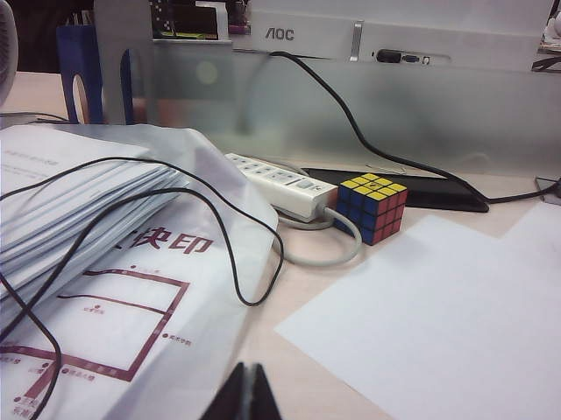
Of the power strip at [280, 184] and the spot at [259, 125], the shallower in depth is the power strip at [280, 184].
The camera's distance to the spot at [270, 304] comes out to 0.36 metres.
The image puts the spot at [308, 224] at a depth of 0.47 metres.
In the real scene, the power strip at [280, 184] and the spot at [270, 304] are separated by 0.17 metres, point to point.
